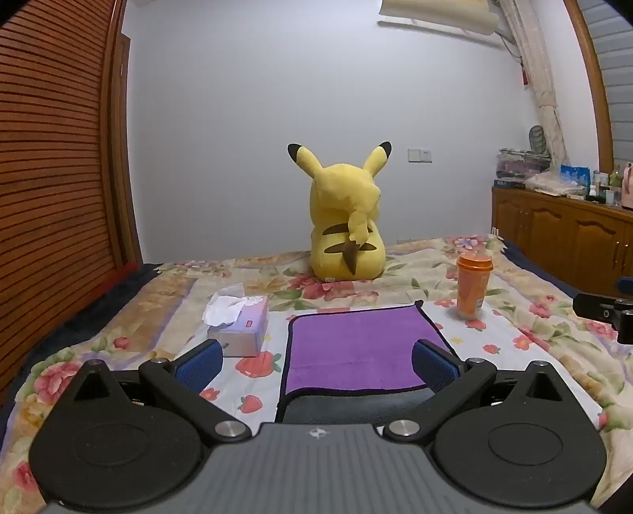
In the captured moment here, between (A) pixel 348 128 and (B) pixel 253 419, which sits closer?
(B) pixel 253 419

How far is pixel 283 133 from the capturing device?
1.686 metres

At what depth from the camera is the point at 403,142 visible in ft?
5.724

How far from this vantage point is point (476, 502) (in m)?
0.036

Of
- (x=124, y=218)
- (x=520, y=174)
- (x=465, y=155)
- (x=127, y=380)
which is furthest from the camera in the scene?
(x=465, y=155)

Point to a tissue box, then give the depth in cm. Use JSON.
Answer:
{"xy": [239, 328], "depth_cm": 49.6}

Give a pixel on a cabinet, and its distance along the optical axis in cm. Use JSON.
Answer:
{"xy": [562, 237], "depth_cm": 119.4}

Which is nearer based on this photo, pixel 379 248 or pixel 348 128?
pixel 379 248

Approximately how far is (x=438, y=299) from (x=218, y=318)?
21.52 inches

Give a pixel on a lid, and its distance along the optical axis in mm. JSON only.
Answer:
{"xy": [474, 262], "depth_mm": 546}

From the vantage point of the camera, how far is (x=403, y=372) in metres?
0.441

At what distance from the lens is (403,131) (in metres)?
1.721

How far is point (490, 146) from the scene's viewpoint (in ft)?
5.693

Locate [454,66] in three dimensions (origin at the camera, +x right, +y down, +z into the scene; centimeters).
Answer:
(96.4, -148.1, 155.5)

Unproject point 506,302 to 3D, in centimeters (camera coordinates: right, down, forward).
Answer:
(49.3, 7.7, 66.5)

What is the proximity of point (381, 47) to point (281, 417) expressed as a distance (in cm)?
212.4

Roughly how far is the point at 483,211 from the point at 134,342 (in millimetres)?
2209

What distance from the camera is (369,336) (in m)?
0.554

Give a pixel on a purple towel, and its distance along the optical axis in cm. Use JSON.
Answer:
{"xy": [356, 348], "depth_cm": 51.8}

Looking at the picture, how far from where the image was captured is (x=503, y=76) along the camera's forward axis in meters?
1.541

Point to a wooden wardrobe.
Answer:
[51,178]

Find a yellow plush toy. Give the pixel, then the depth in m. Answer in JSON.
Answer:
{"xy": [346, 233], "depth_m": 0.862}

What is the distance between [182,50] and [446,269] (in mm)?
2093
